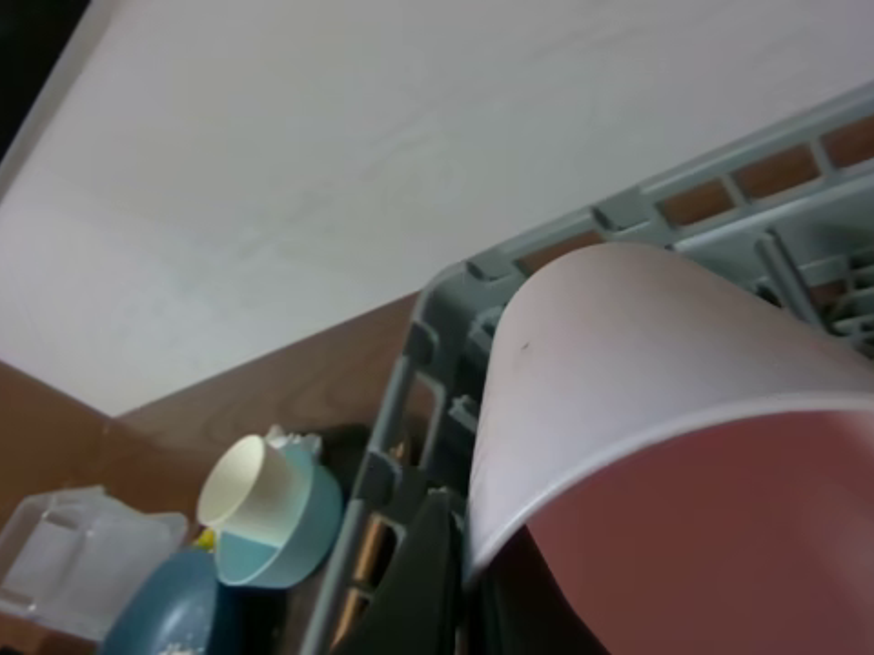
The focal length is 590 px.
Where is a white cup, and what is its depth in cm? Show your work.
Pixel: (252, 497)
Edge pixels: (235, 534), (278, 449)
Span in the image = √((278 - 235)² + (534 - 449)²) = 95 px
Actual span ≈ 6.7 cm
Depth = focal length · actual span / span in the image = 590 · 6.7 / 95 = 41.6 cm
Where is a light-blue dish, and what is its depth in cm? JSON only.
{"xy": [255, 564], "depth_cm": 45.2}
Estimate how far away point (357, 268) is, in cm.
62.4
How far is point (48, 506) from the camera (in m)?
0.817
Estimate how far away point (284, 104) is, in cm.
48.3
